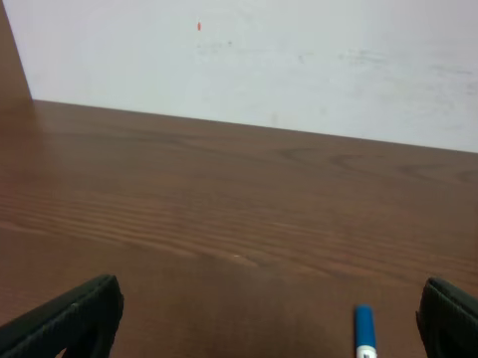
Question: If a pan meant to centre the blue marker @ <363, 323> went the right way but far too far, which edge of the view would the blue marker @ <363, 323> drift toward, left or right?
Answer: left

Question: If an object sitting exactly at the photo's centre swapped places with the blue marker @ <363, 323>, which way would the blue marker @ <363, 323> move, right or left?
Answer: left

